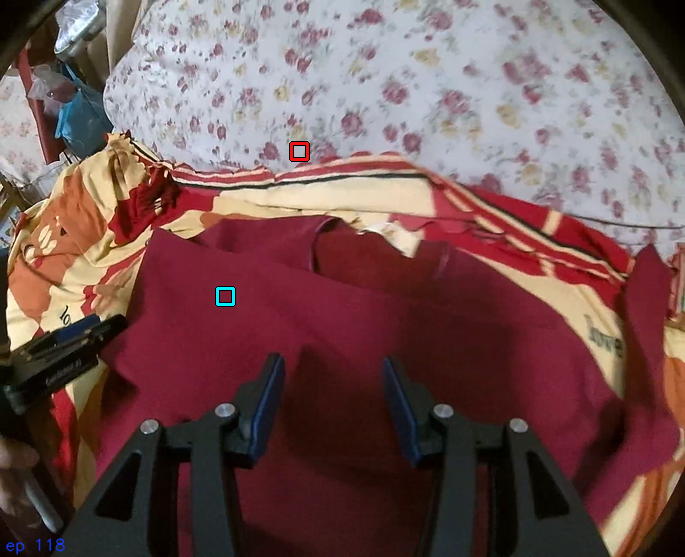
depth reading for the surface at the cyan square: 17.5 cm.
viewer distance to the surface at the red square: 27.3 cm.
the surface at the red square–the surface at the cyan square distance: 19.8 cm.
